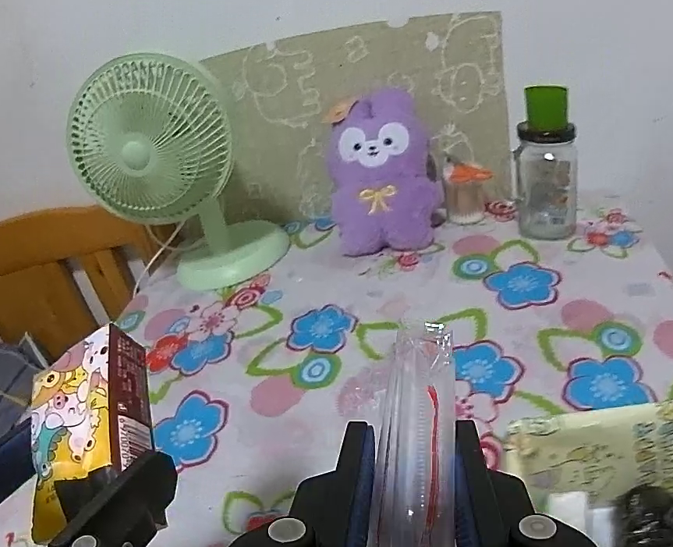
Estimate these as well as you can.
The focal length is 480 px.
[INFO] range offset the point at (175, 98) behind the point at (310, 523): 393 mm
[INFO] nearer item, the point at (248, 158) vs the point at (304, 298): the point at (304, 298)
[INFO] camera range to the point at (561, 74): 575 mm
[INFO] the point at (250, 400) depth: 426 mm
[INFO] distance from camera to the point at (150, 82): 464 mm
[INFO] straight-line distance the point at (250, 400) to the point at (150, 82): 346 mm
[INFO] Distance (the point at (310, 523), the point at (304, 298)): 480 mm
